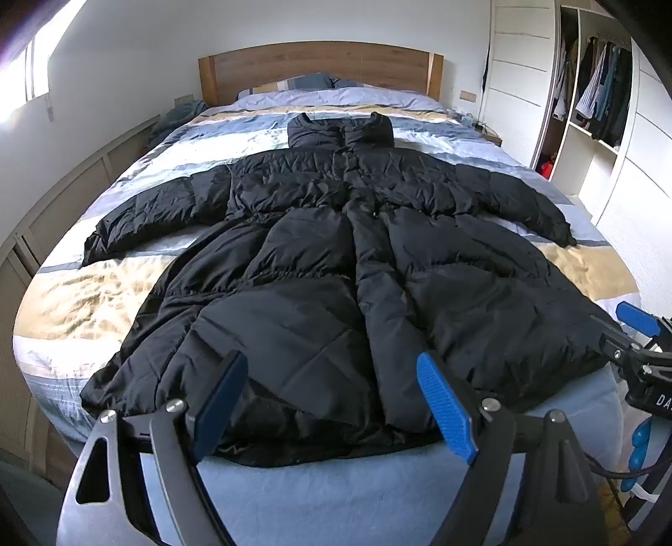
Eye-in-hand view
What's the range from the camera to the wooden headboard at (x=319, y=67)?
Options: 140.3 centimeters | 225.3 centimeters
140.3 centimeters
Find the distance between the long black puffer coat at (x=327, y=260) and the camera.
Options: 55.0 centimeters | 28.5 centimeters
28.5 centimeters
What distance is the spot at pixel (x=428, y=202) from the camera at?
Options: 12.2 centimeters | 39.0 centimeters | 6.9 centimeters | 21.9 centimeters
39.0 centimeters
Need the farther of the spot at pixel (x=235, y=139) and the spot at pixel (x=375, y=254) from the camera.
Options: the spot at pixel (x=375, y=254) | the spot at pixel (x=235, y=139)
the spot at pixel (x=235, y=139)
Depth of the spot at pixel (x=347, y=401) from the viewer?
Options: 8.5 centimeters | 14.5 centimeters
14.5 centimeters
